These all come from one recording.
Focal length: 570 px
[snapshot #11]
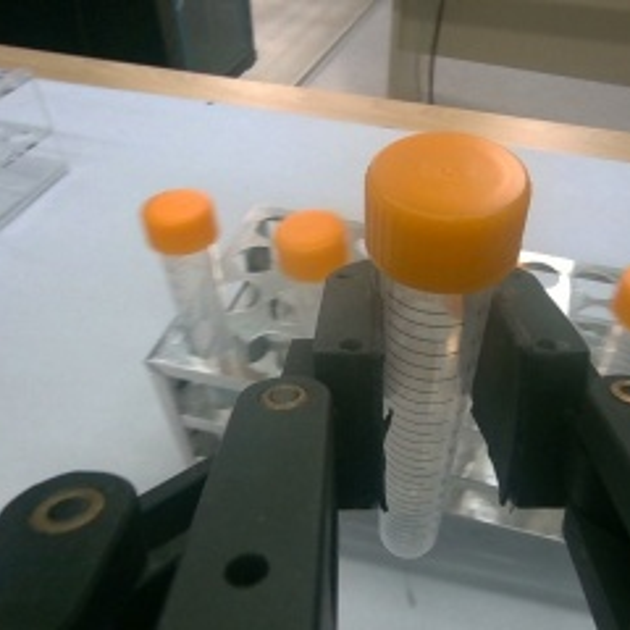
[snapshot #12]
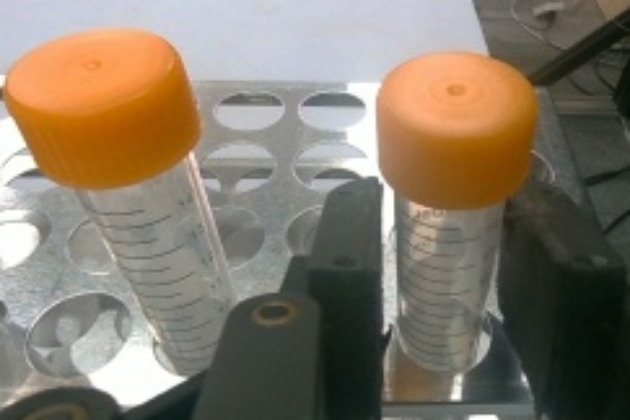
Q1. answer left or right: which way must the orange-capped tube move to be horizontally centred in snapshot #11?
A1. left

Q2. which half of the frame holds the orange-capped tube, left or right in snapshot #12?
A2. right

